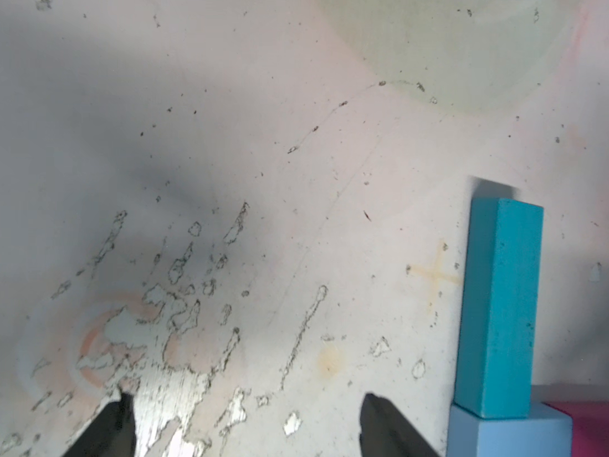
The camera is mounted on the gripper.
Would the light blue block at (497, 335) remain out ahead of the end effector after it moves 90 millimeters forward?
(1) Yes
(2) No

2

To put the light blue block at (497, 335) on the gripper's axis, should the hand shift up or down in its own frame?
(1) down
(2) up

1

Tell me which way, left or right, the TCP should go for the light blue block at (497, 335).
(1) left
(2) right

2

